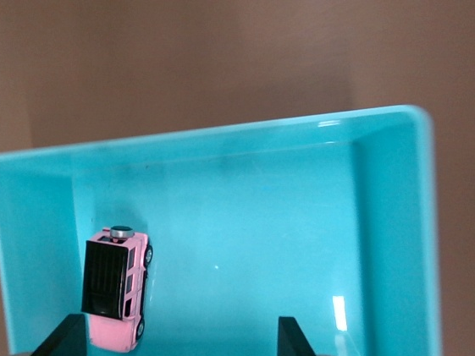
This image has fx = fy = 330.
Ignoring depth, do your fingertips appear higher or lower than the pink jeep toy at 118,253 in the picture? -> Lower.
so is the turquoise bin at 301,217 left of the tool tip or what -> No.
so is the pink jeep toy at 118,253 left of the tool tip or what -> Yes.
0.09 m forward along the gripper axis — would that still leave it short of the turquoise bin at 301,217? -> Yes.
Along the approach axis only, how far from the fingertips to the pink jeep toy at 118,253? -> Approx. 11.6 cm.
